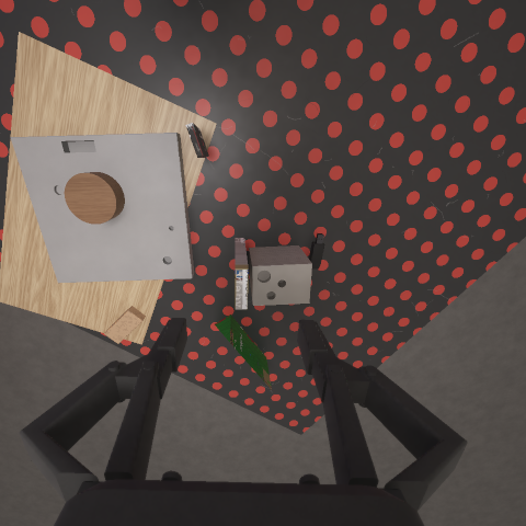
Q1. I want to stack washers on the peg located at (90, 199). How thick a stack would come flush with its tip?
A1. about 2.2 cm

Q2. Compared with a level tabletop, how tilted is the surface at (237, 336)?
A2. about 90°

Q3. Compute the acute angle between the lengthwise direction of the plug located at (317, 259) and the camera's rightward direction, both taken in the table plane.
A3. about 83°

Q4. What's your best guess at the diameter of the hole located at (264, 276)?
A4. about 1.5 cm

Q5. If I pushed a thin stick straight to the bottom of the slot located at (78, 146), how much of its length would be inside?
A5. about 1.1 cm

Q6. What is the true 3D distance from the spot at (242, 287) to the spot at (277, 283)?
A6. about 5.6 cm

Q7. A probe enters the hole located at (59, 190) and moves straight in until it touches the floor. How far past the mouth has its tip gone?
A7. about 0.4 cm

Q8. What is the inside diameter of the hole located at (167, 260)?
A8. about 1.1 cm

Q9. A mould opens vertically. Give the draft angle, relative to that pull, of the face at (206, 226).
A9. about 90°

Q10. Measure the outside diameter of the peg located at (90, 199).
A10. about 5.3 cm

